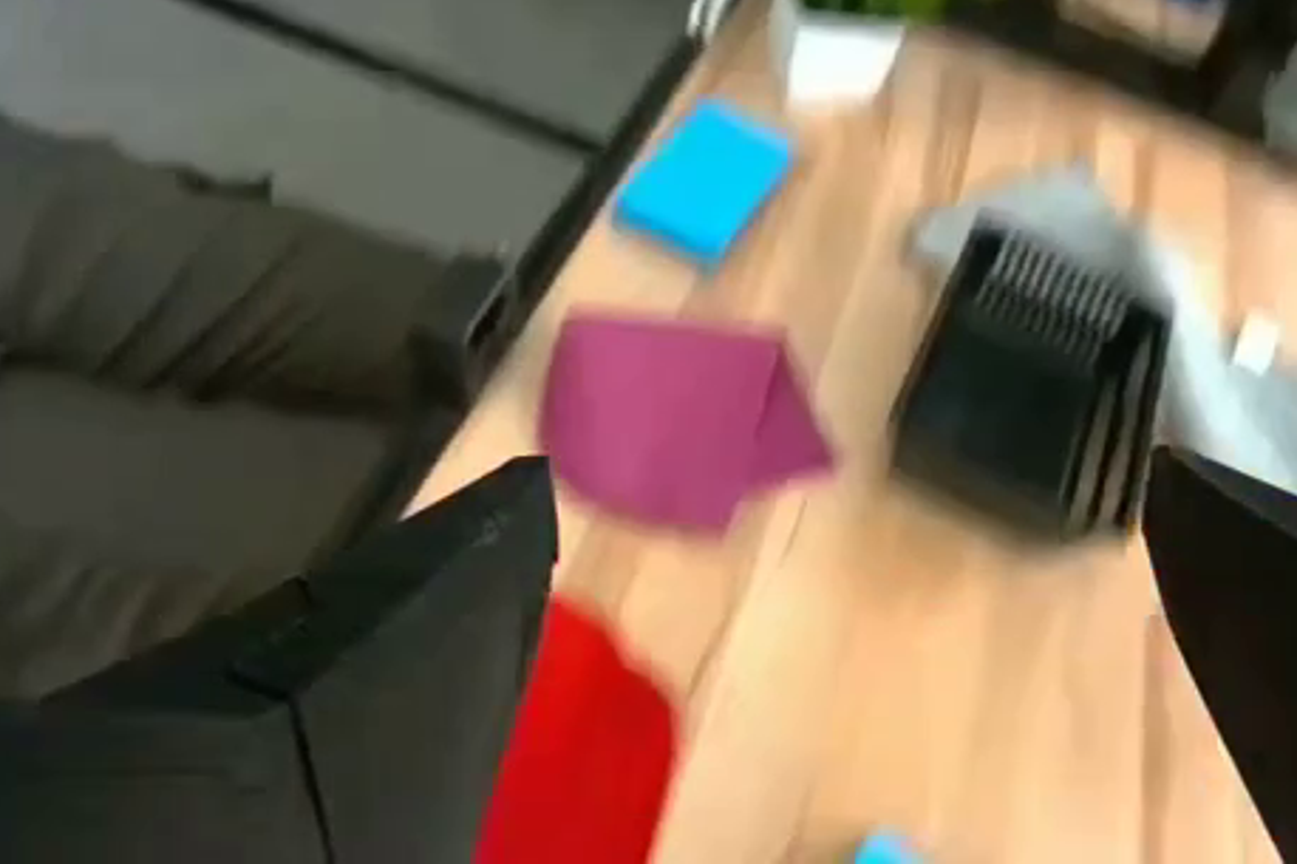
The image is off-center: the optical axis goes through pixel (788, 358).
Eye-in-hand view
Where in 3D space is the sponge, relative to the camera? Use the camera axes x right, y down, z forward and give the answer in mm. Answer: (-42, -91, 510)
